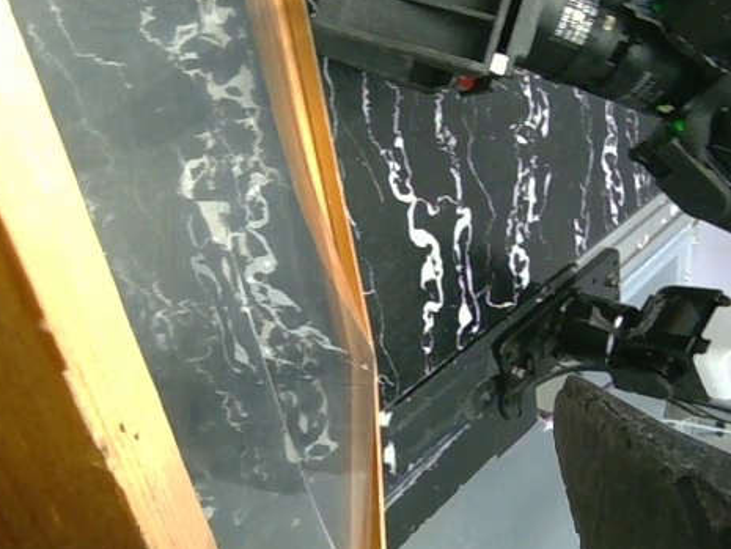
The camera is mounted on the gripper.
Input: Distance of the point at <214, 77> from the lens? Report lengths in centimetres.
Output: That's 34.4 cm.
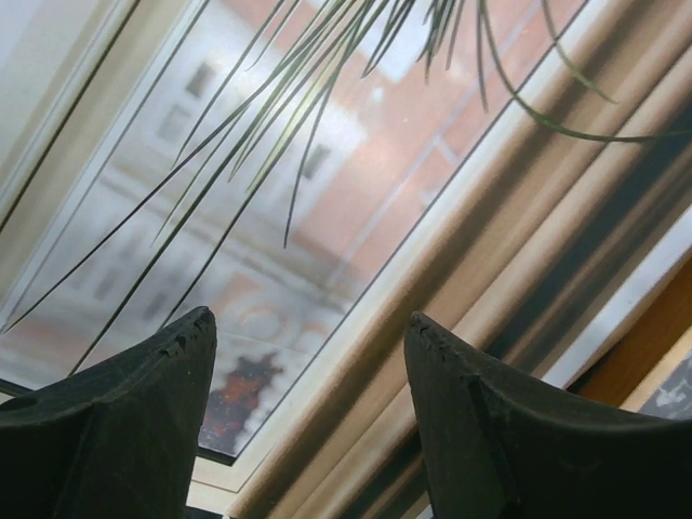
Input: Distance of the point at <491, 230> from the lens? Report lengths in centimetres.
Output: That's 18.9 cm.
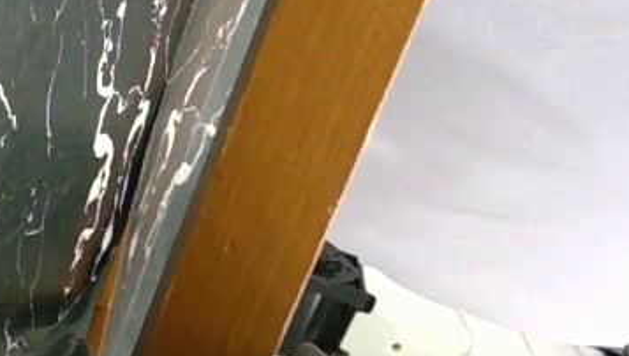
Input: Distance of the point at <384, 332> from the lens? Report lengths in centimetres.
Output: That's 53.6 cm.
